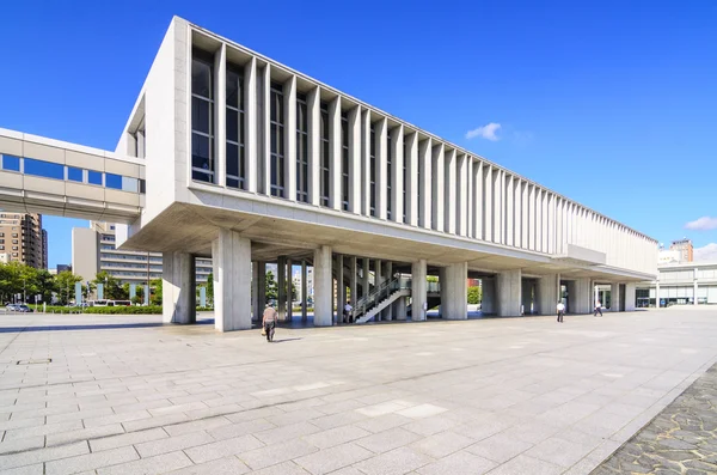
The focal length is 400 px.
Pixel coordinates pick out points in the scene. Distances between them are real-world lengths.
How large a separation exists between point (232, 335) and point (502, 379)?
1428cm

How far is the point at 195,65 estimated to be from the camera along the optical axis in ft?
66.6

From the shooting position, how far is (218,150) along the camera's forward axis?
19531mm

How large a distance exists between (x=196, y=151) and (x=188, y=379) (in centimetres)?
1340

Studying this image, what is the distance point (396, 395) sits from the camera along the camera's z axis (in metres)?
8.07

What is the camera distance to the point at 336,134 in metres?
24.3

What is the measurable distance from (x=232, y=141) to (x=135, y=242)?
13.3 metres

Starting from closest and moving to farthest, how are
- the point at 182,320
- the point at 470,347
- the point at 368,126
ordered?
1. the point at 470,347
2. the point at 368,126
3. the point at 182,320

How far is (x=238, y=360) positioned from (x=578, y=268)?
49.4 metres

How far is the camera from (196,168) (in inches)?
763

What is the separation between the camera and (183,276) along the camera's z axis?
104ft

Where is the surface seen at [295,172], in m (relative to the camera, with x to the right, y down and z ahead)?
(-3.51, -3.61, 22.20)

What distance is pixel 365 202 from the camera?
2617 cm

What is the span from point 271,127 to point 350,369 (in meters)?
16.2

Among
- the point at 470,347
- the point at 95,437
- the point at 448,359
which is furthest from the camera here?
the point at 470,347

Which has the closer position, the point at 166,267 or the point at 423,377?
the point at 423,377

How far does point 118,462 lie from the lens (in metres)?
4.81

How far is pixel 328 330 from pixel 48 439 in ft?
60.4

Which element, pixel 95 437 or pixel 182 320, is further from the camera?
pixel 182 320

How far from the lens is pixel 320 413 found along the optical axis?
22.5 ft

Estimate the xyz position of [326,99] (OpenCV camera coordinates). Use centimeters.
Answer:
(-198, -860, 2484)

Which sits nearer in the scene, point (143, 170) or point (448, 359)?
point (448, 359)

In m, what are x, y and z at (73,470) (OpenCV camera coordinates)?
(-3.30, 2.69, 4.59)
